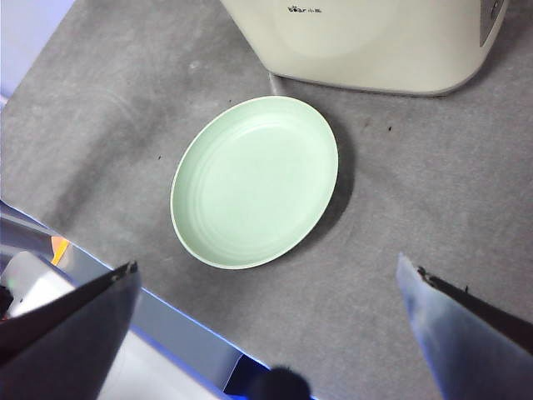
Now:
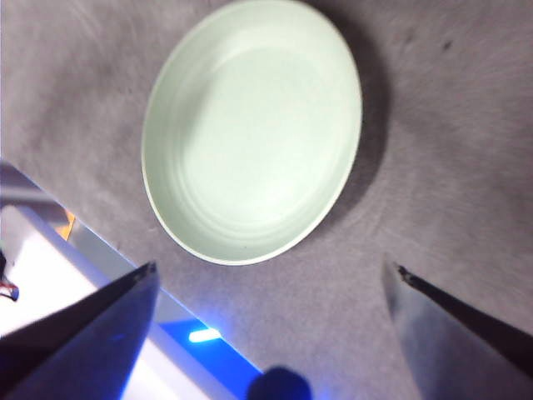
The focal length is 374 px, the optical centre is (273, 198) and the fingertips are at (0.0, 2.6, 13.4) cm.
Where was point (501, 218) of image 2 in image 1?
[427, 226]
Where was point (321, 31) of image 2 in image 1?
[311, 116]
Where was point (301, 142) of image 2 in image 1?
[295, 185]
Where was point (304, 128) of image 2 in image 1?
[297, 177]
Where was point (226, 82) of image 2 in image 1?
[241, 148]
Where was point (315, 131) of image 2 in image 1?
[305, 178]
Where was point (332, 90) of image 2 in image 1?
[317, 152]
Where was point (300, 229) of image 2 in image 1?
[291, 240]
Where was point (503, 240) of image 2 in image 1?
[429, 239]
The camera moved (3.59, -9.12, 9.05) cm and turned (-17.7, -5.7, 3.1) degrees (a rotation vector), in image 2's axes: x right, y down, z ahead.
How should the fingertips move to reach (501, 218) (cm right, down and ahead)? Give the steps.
Match in image 1: (427, 226)
Lens distortion: small
Corrected for the turn = (427, 226) rotated by (17.7, 5.7, -3.1) degrees = (476, 97)
Disparity in y = 97 − 218 = -121 px
Pixels from centre = 97 − 198 = -101 px
Depth = (focal length × move down − pixels from centre × move ahead) / disparity = (374 × (-9.12) − (-101) × 9.05) / (-121) = (-3410.88 − (-914.05)) / (-121) = -2496.83 / (-121) = 20.6 cm
Right of the camera = (x − centre x) × depth / focal length = (501 − 273) × 20.6 / 374 = 12.6 cm
Down from the camera = (y − centre y) × depth / focal length = (218 − 198) × 20.6 / 374 = 1.1 cm
From the fingertips = (right, down, depth) − fingertips = (12.6, 1.1, 20.6) − (0.0, 2.6, 13.4) = (12.6, -1.5, 7.2) cm
Between the fingers? no
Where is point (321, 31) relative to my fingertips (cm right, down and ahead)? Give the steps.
Match in image 1: (311, 116)
Lens distortion: small
Corrected for the turn = (311, 116) rotated by (17.7, 5.7, -3.1) degrees = (348, -25)
Disparity in y = -25 − 31 = -56 px
Pixels from centre = -25 − 198 = -223 px
Depth = (focal length × move down − pixels from centre × move ahead) / disparity = (374 × (-9.12) − (-223) × 9.05) / (-56) = (-3410.88 − (-2018.15)) / (-56) = -1392.73 / (-56) = 24.9 cm
Right of the camera = (x − centre x) × depth / focal length = (321 − 273) × 24.9 / 374 = 3.2 cm
Down from the camera = (y − centre y) × depth / focal length = (31 − 198) × 24.9 / 374 = -11.1 cm
From the fingertips = (right, down, depth) − fingertips = (3.2, -11.1, 24.9) − (0.0, 2.6, 13.4) = (3.2, -13.7, 11.5) cm
Between the fingers? no
